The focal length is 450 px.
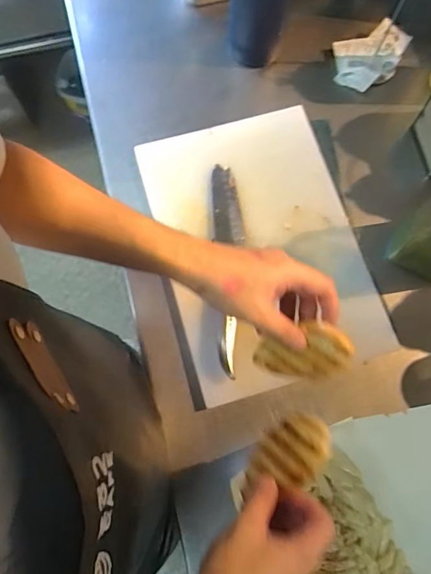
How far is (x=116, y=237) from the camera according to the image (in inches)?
15.55

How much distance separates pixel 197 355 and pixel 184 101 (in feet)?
1.276

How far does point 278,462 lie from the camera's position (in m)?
0.422

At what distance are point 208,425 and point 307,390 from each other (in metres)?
0.134

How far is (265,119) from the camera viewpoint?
67.4cm

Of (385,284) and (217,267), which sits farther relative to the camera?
(385,284)

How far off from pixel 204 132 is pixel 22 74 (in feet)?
4.390

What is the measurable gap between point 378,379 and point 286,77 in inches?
18.94

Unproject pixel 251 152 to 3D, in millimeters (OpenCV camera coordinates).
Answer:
(53, -200, 665)

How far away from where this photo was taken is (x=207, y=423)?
56.5 centimetres

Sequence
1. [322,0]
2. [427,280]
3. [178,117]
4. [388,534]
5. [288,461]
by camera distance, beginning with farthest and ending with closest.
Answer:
[322,0] > [178,117] > [427,280] > [388,534] > [288,461]

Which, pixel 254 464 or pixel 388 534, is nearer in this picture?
pixel 254 464

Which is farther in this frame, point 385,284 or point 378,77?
point 378,77

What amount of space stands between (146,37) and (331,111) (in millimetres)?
324

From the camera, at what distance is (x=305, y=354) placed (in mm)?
436

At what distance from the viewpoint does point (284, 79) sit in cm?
71.1

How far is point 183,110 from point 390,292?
15.92 inches

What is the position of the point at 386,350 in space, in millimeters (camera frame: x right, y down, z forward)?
(226, 83, 593)

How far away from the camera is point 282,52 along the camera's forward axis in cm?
71.3

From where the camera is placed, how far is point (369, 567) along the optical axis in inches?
19.88

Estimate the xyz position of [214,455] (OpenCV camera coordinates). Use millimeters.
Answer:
(-1, 207, 550)

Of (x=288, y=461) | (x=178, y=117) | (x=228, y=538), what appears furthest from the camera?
(x=178, y=117)

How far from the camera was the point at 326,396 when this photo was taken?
1.912ft
